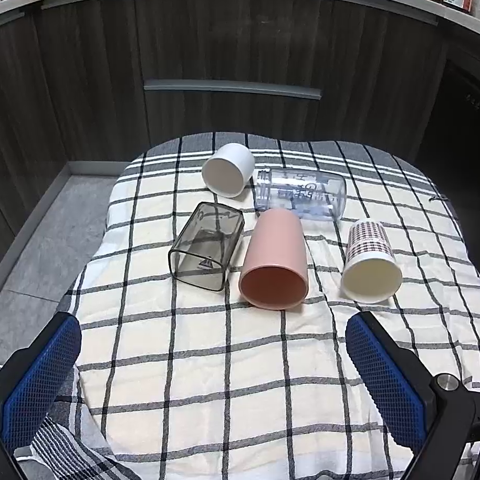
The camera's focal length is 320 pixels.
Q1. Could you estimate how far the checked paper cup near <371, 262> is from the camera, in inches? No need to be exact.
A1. about 12 inches

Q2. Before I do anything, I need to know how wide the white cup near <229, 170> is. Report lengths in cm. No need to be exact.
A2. about 8 centimetres

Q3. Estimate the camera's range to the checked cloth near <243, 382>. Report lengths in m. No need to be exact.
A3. about 0.29 metres

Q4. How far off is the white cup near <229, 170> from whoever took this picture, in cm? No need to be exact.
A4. about 45 centimetres

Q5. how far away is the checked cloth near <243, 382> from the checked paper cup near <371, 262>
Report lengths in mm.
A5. about 182 millimetres

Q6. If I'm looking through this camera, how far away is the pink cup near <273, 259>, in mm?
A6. about 312 millimetres

